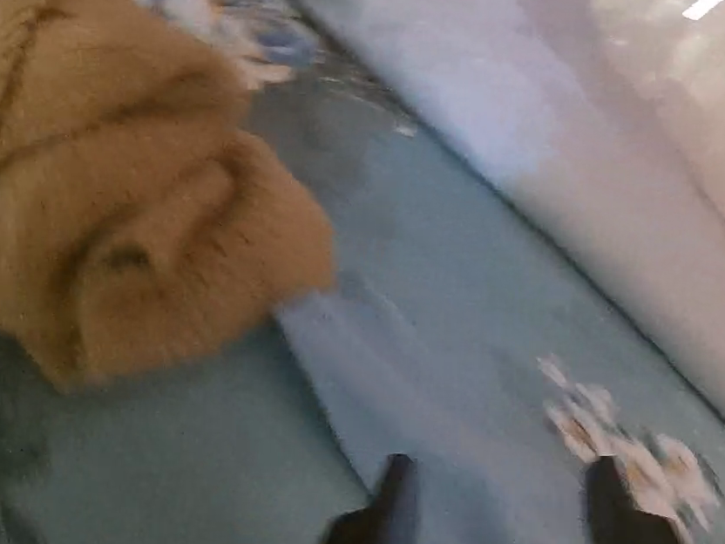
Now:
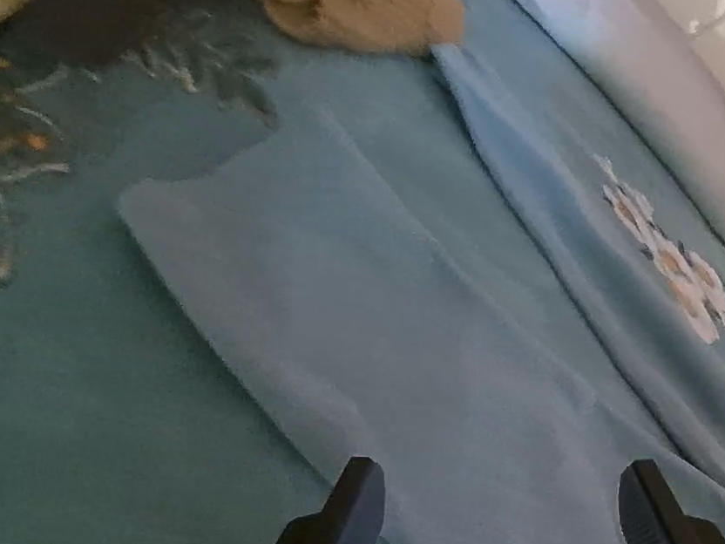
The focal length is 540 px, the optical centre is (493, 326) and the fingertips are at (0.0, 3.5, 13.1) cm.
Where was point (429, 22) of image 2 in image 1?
[268, 277]
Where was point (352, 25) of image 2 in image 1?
[134, 353]
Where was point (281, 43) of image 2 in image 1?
[52, 404]
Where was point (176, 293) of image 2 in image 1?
out of view
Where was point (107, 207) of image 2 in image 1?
out of view
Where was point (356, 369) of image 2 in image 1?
out of view
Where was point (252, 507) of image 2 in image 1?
out of view
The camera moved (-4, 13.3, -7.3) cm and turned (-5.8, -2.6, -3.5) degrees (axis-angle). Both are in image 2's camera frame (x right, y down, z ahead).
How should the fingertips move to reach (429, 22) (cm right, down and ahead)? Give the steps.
In image 1: (268, 277)
Lens distortion: too large to triangulate
Estimated depth ≈ 27.4 cm
Right of the camera ≈ -3.7 cm
Down from the camera ≈ -17.5 cm
Offset = (right, down, depth) - fingertips = (-3.7, -17.5, 27.4) - (0.0, 3.5, 13.1) = (-3.7, -21.0, 14.3) cm
Is that point where the fingertips would close? no
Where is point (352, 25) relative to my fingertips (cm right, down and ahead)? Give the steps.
In image 1: (134, 353)
Lens distortion: too large to triangulate
Estimated depth ≈ 22.9 cm
Right of the camera ≈ -6.9 cm
Down from the camera ≈ -14.8 cm
Offset = (right, down, depth) - fingertips = (-6.9, -14.8, 22.9) - (0.0, 3.5, 13.1) = (-6.9, -18.3, 9.8) cm
Is that point where the fingertips would close? no
